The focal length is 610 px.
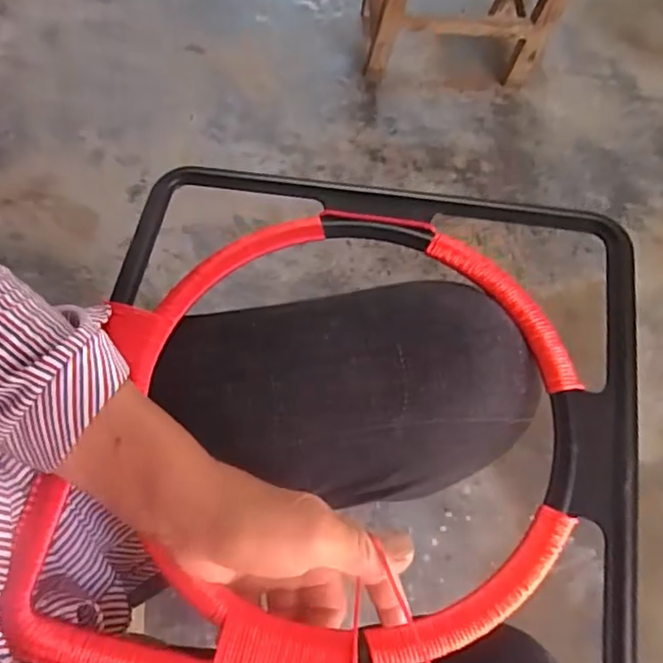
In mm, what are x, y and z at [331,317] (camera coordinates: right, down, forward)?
(-1, -8, 377)

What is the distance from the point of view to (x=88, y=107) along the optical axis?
984mm

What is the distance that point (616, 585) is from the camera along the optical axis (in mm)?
336

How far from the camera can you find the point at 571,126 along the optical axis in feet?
3.566

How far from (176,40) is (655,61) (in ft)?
2.860

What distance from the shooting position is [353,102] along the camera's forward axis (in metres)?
1.064

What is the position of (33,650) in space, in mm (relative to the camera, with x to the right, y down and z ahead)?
(-155, 166, 304)

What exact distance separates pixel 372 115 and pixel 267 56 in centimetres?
22.3

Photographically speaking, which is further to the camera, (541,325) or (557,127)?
(557,127)

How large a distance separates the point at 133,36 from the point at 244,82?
0.214 meters

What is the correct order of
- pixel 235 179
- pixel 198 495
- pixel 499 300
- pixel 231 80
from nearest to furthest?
pixel 198 495 < pixel 499 300 < pixel 235 179 < pixel 231 80

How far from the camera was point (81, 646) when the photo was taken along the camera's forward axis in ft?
1.011

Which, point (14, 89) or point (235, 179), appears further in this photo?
point (14, 89)

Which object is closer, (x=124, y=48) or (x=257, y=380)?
(x=257, y=380)

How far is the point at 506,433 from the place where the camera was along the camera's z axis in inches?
14.85

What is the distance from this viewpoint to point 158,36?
105.3cm

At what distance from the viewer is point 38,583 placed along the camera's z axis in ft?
1.068

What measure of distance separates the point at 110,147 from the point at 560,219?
2.543 feet

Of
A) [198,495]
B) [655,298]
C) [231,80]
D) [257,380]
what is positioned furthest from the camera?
[231,80]

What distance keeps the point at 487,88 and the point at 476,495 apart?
0.691 meters

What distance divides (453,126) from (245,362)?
2.664 ft

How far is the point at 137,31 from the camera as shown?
105.3 cm

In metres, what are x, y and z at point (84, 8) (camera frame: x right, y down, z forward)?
(-0.454, -0.591, 1.082)
